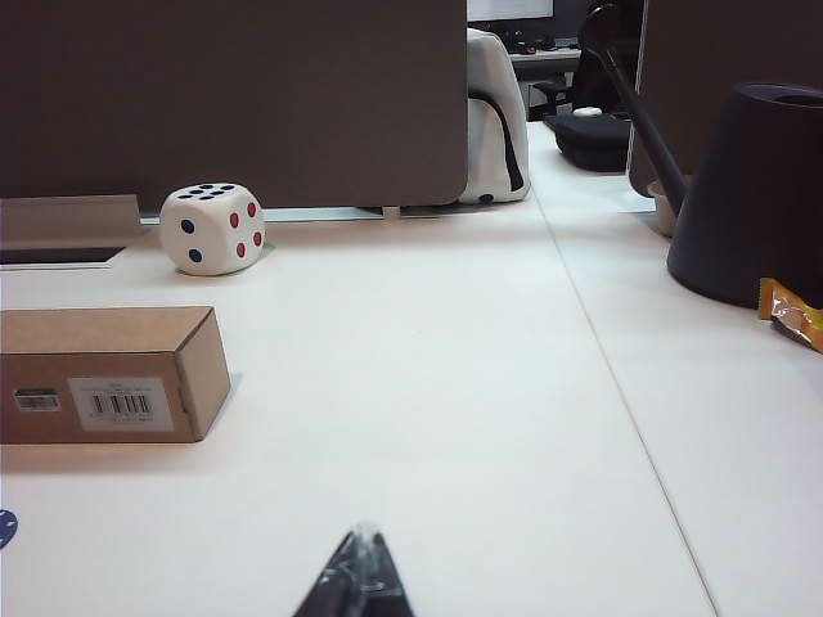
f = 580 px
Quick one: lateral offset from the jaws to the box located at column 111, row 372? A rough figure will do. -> 18 cm left or so.
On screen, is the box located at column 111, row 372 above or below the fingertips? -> The box located at column 111, row 372 appears above the fingertips in the photo.
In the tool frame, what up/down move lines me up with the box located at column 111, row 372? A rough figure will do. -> Go 14 cm down.
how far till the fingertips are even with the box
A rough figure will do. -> 22 cm along the approach axis.
